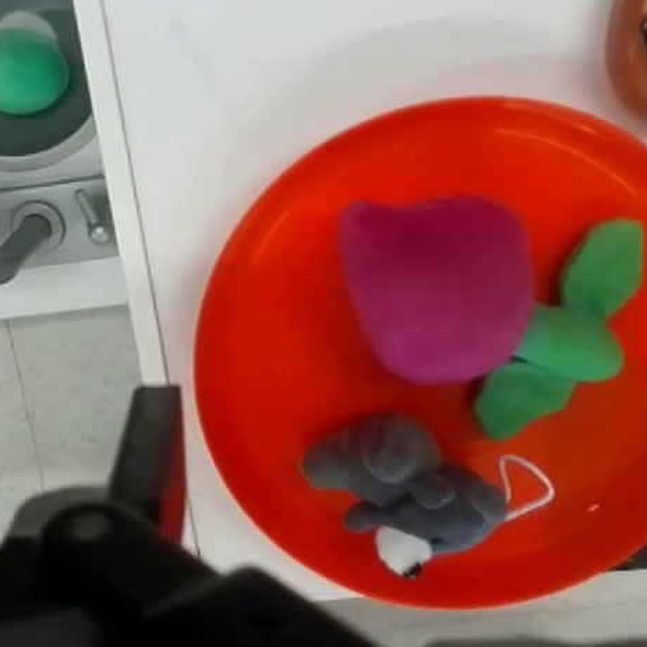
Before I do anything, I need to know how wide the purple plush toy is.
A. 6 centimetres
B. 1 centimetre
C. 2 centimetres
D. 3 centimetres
A.

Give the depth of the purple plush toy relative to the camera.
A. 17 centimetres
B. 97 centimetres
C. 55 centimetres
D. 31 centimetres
D.

